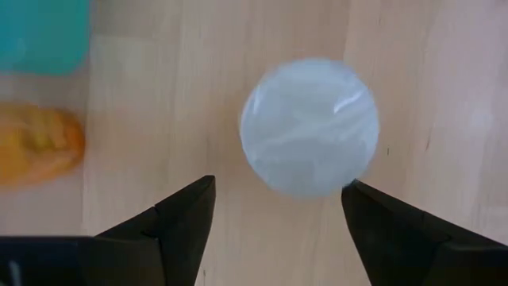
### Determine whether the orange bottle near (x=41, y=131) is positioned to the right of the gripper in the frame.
No

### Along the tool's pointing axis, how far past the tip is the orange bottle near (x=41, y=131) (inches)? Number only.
0.9

